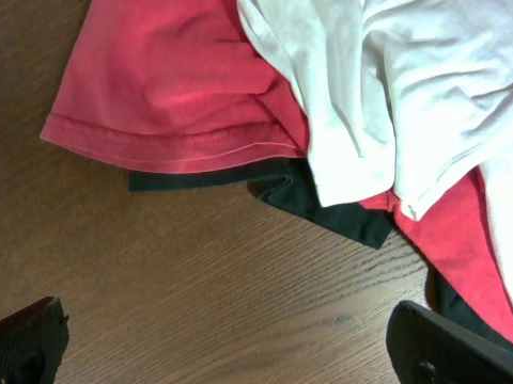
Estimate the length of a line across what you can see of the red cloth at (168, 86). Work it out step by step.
True size: about 13.0 cm
Edges: (61, 86), (289, 86)
Size in the image = 289 - 61 = 228 px
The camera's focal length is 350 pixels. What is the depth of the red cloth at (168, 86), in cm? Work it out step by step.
Distance from the camera = focal length * true size / size in the image = 350 * 13.0 / 228 = 20.0 cm
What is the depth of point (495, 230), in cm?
19.2
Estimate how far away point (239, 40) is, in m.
0.19
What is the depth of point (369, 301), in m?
0.21
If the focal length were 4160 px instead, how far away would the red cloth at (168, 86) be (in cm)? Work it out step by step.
Distance from the camera = focal length * true size / size in the image = 4160 * 13.0 / 228 = 237.2 cm
